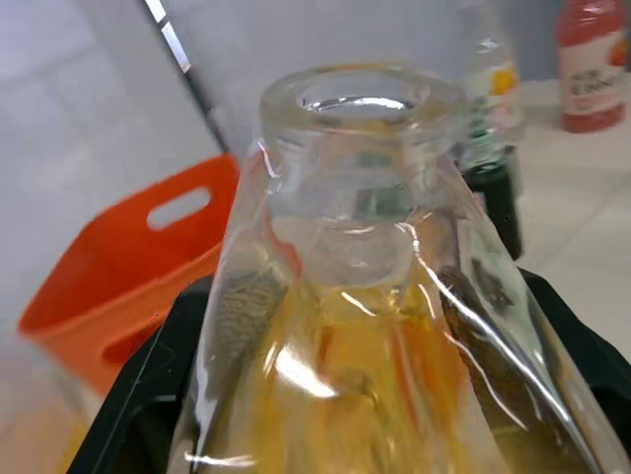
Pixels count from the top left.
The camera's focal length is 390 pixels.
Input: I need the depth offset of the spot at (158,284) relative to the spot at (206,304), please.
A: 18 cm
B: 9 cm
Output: A
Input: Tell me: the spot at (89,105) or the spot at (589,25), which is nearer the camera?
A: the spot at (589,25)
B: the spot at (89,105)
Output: A
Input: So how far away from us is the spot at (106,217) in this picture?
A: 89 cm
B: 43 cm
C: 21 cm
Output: B
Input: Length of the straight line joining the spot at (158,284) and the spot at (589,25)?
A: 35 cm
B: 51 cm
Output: B
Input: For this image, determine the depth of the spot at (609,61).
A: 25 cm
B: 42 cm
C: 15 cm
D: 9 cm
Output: B
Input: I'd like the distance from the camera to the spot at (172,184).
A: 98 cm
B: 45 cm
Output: B
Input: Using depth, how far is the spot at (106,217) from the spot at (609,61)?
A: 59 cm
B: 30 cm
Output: A
